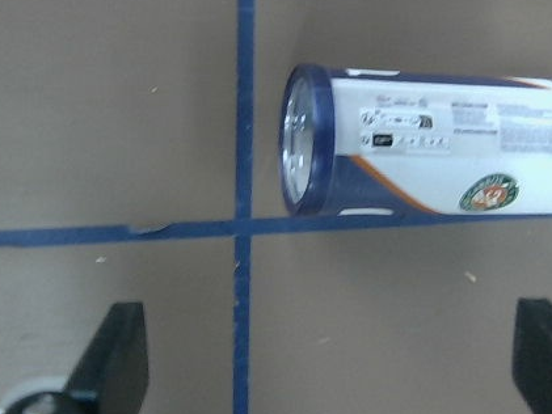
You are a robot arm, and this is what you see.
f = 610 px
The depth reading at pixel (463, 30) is 36 centimetres.
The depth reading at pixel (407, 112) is 29 centimetres.
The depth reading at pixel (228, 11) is 33 centimetres.
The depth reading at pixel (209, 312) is 37 centimetres.
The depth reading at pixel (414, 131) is 29 centimetres.
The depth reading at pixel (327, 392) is 39 centimetres.
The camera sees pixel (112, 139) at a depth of 33 centimetres.
